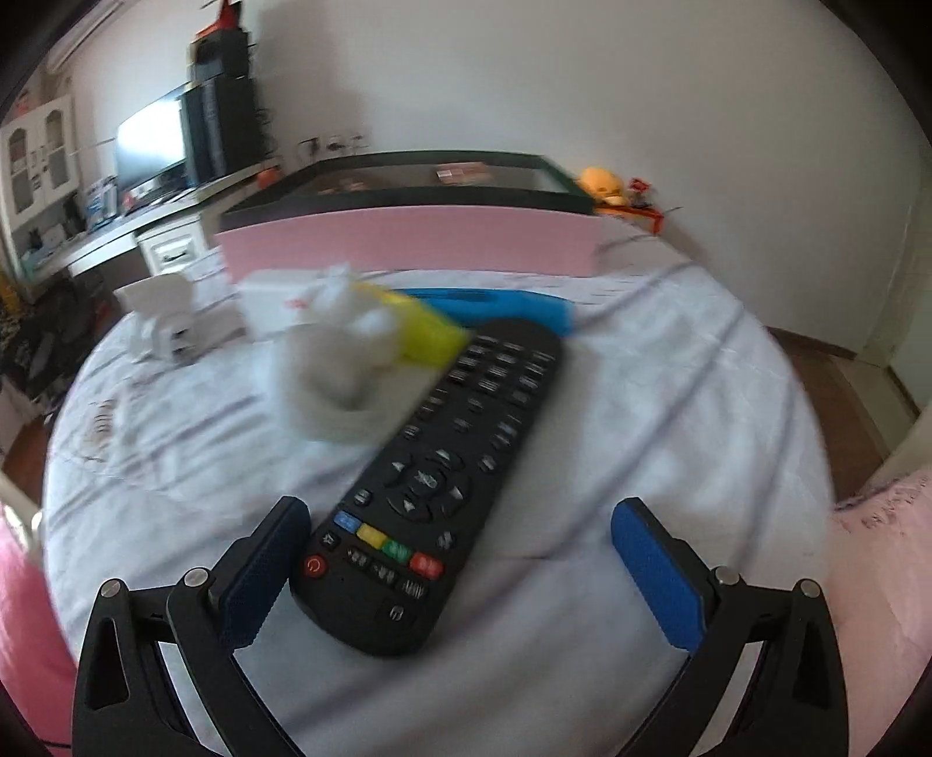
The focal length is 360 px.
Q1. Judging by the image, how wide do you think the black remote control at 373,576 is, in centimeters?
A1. It's about 3.7 centimeters across.

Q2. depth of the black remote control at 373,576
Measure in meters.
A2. The depth is 0.081 meters.

